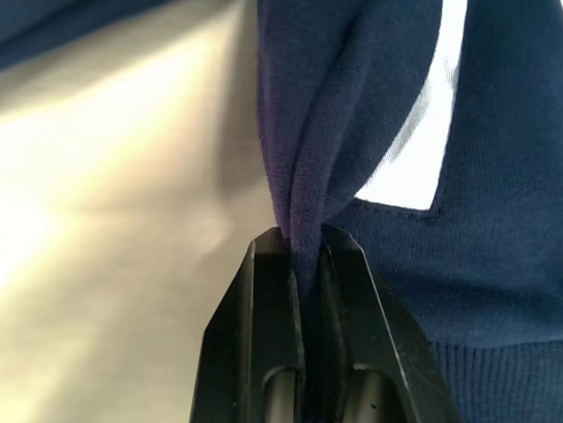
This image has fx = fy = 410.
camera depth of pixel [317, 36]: 0.092 metres
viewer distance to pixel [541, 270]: 0.105 metres
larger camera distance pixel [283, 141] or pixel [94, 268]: pixel [94, 268]
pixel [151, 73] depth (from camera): 0.111 metres
